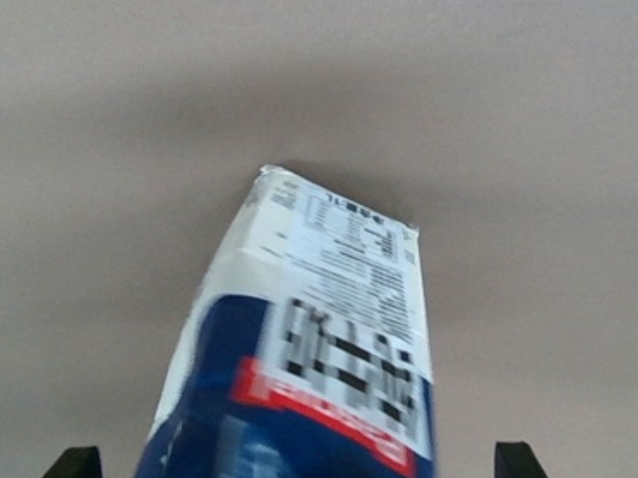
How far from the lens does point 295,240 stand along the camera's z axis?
8.87 inches

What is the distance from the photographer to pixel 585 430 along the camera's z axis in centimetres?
32.7

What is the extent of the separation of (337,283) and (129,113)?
136 mm

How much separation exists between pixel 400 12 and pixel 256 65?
6.3 cm

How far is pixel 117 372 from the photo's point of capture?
335 millimetres

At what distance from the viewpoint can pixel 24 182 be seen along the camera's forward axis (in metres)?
0.302

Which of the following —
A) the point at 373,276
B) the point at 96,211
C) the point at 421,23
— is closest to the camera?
the point at 373,276

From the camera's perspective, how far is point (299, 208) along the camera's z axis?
253mm

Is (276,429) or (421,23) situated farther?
(421,23)

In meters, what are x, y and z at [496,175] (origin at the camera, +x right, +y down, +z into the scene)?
(0.077, -0.028, 0.284)

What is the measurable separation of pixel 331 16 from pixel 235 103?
5.5cm

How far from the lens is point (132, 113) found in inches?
11.30

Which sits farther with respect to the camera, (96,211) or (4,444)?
(4,444)

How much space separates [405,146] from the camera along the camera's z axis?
0.283m

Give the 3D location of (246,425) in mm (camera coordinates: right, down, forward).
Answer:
(-15, 38, 137)

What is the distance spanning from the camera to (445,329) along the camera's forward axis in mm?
313

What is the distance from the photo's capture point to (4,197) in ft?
1.003

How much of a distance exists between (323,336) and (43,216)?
7.34 inches

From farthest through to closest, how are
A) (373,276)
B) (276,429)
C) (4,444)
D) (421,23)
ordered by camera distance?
(4,444), (421,23), (373,276), (276,429)

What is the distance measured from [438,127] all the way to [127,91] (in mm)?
133

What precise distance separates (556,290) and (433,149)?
88 millimetres

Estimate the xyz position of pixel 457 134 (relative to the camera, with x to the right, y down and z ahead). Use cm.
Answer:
(5.9, -4.5, 27.9)

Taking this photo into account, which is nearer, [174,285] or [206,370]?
[206,370]
